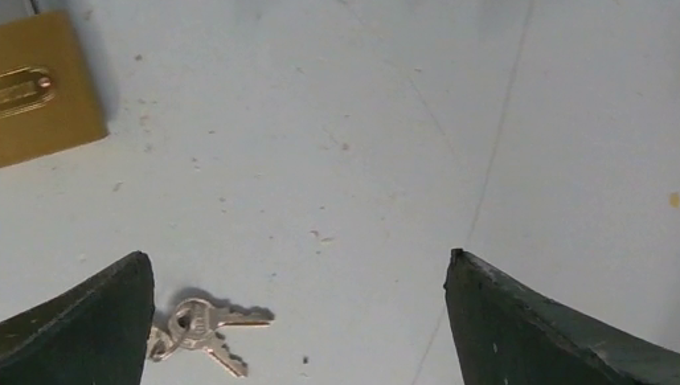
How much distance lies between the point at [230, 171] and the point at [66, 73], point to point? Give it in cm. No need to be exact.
7
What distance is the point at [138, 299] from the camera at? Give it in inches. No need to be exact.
5
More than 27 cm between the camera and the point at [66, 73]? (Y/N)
N
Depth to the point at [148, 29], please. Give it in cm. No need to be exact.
19
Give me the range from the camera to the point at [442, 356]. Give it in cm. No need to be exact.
24
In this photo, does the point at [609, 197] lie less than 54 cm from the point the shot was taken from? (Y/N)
Y
